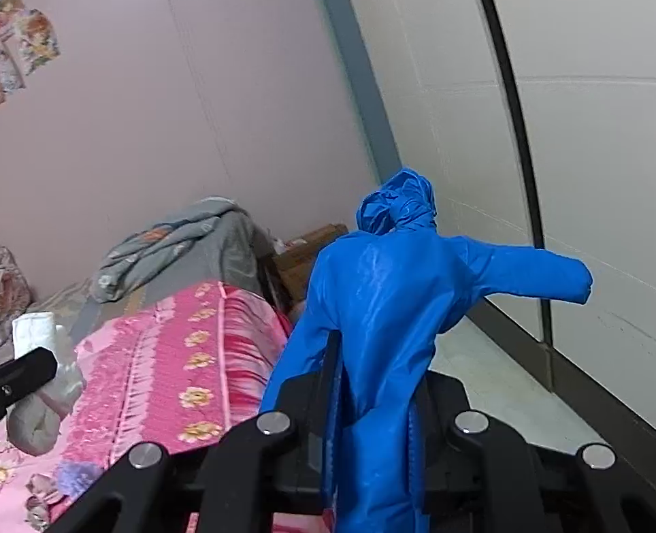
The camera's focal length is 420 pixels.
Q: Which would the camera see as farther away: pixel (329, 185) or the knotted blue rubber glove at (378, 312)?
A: Pixel (329, 185) is the more distant one.
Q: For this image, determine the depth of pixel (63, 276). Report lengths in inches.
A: Maybe 69.2 in.
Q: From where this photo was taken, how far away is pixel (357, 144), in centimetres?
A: Its depth is about 179.3 cm.
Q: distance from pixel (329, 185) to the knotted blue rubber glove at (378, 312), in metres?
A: ~1.775 m
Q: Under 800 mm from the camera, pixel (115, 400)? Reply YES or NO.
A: YES.
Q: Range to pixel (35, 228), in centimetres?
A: 164.8 cm, roughly.
